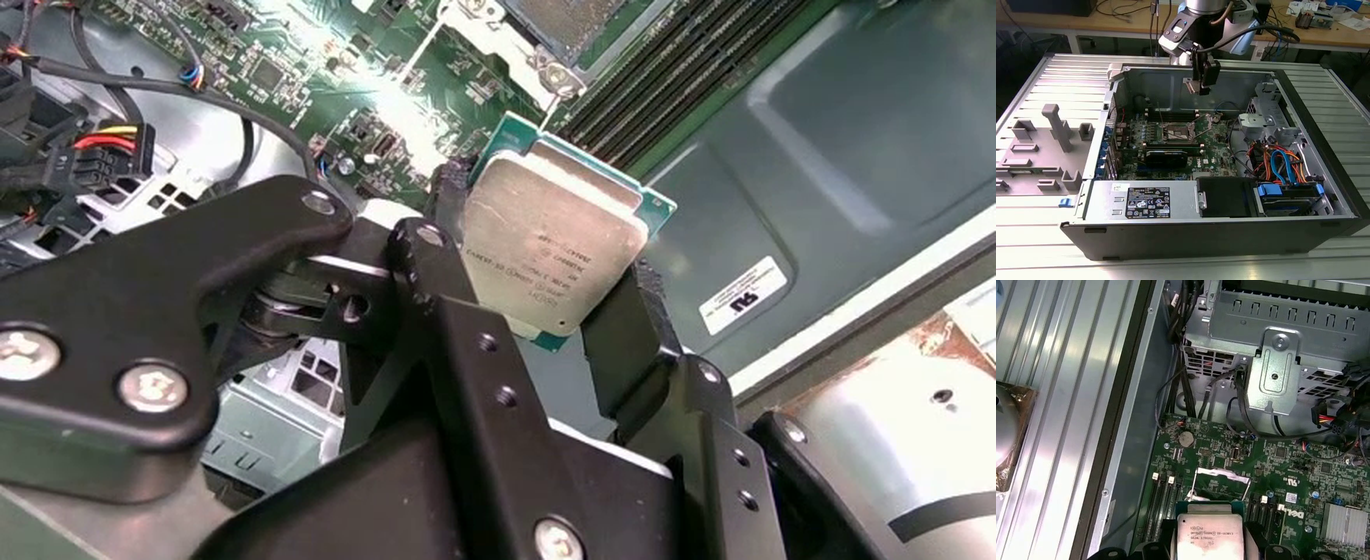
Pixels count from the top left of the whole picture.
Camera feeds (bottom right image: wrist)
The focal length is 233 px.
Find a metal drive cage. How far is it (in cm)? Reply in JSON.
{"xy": [1277, 355], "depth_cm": 22.9}
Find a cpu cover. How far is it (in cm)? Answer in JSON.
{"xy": [1236, 476], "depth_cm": 29.8}
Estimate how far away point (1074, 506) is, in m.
0.33
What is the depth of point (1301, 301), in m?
0.23
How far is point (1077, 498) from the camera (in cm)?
33.5
